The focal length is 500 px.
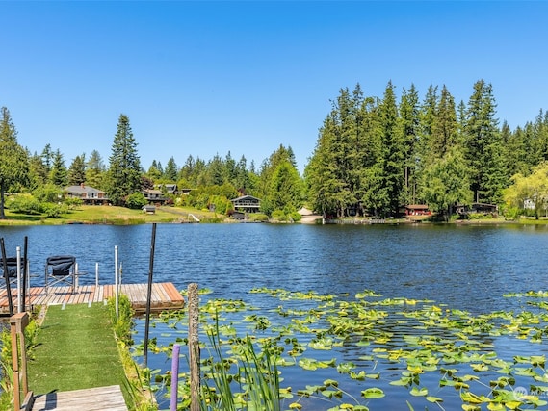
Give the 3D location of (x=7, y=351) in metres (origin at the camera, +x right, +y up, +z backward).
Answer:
(-4.92, -2.70, -9.25)

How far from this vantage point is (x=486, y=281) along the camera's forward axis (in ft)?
81.3

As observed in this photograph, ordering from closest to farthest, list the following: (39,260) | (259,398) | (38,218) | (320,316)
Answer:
(259,398) < (320,316) < (39,260) < (38,218)

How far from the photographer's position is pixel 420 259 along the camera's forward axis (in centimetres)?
3401

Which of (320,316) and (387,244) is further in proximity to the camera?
(387,244)

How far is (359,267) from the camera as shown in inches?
1203

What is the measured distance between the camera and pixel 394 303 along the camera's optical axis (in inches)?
735

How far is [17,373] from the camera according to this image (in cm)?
696

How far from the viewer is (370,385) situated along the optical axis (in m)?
9.97

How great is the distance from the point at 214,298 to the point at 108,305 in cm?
595

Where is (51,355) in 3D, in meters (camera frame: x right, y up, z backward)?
(-4.50, -3.04, -10.14)

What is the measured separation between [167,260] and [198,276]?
8.88 m

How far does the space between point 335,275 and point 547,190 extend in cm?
6604

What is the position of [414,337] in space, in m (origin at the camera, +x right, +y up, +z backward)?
(3.73, -3.50, -13.26)

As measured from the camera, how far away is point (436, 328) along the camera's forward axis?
1464 centimetres

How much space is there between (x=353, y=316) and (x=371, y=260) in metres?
17.8

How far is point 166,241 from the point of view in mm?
53275

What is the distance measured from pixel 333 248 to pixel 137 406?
120 feet

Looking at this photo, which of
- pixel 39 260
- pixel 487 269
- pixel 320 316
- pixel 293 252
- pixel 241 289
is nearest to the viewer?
pixel 320 316

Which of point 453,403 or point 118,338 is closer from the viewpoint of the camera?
point 453,403

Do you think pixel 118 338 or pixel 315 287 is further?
pixel 315 287

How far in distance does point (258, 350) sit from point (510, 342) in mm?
6741

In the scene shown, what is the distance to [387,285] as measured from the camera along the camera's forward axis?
23707mm
